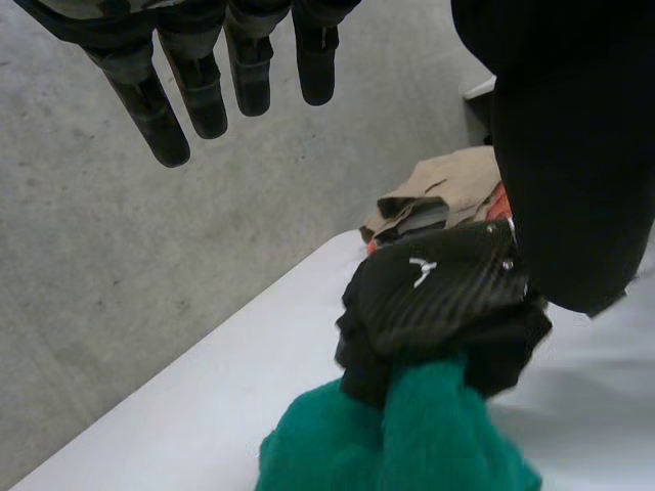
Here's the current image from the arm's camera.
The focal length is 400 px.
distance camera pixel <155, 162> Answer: 707 mm
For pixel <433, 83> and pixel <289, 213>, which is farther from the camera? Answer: pixel <433, 83>
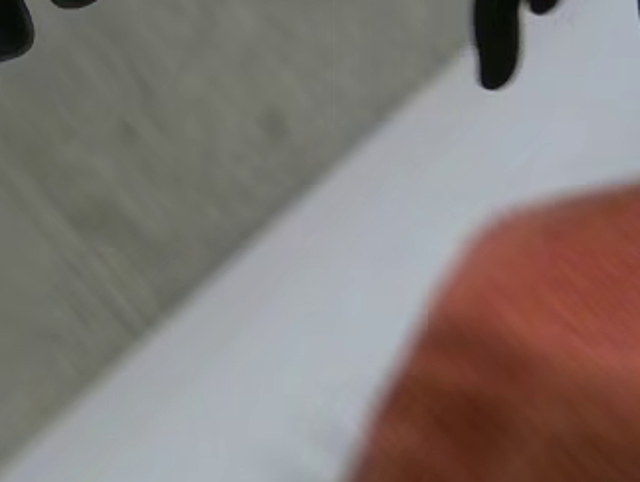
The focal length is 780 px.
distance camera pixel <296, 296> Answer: 523 mm
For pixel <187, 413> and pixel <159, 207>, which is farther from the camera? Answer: pixel <159, 207>
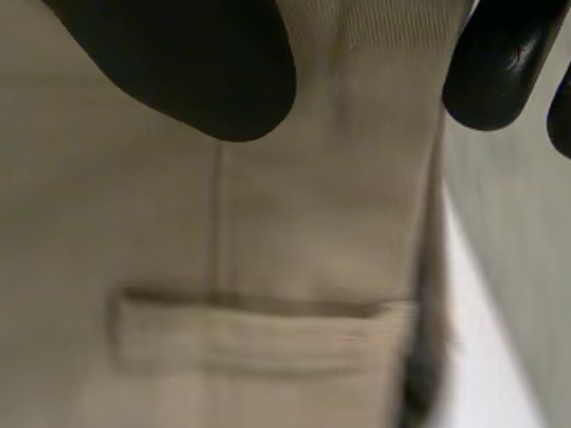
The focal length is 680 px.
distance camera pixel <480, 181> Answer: 627 mm
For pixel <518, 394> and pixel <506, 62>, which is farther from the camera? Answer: pixel <518, 394>
